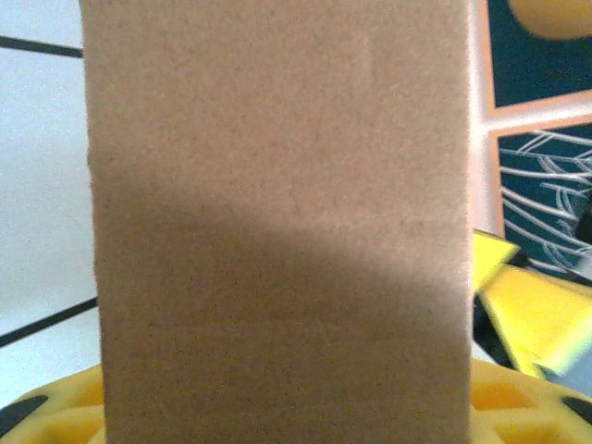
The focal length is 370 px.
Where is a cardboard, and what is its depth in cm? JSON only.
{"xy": [278, 154], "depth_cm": 5.4}
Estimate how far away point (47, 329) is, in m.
0.13
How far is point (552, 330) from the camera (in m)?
0.14
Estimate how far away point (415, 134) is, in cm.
5.4
